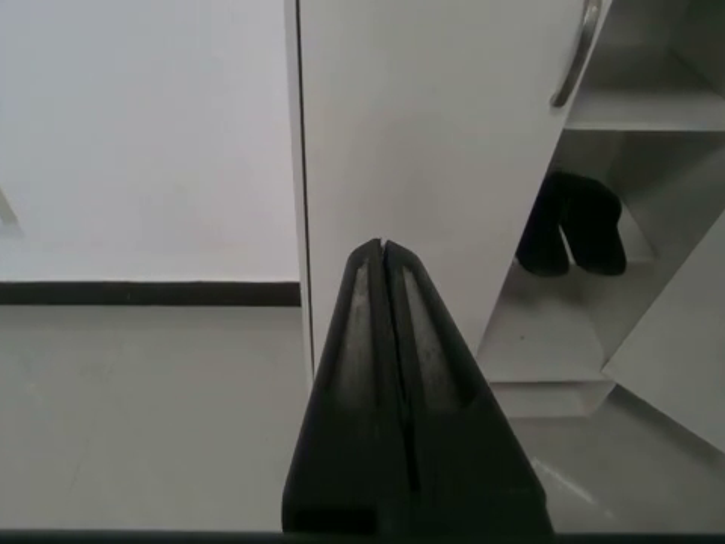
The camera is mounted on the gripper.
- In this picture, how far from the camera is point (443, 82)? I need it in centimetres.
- approximately 40.7 centimetres
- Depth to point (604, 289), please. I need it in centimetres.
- approximately 82.0 centimetres
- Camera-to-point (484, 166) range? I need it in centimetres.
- approximately 47.7 centimetres
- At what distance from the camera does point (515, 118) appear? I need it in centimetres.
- approximately 44.0 centimetres
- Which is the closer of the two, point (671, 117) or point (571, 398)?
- point (671, 117)
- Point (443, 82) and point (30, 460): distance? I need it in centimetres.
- approximately 84.9 centimetres
